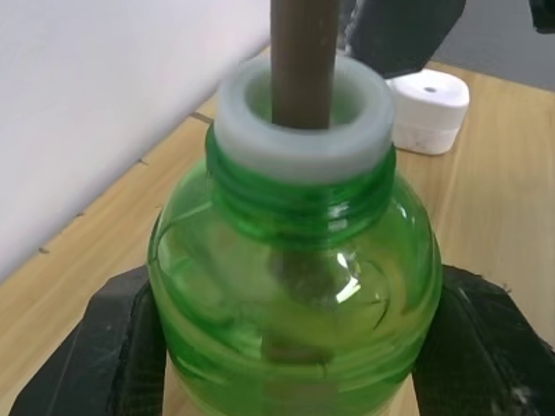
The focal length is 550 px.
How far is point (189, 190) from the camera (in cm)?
7.4
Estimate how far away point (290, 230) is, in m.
0.064
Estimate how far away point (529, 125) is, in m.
0.412
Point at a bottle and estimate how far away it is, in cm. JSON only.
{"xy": [294, 304], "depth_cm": 6.8}
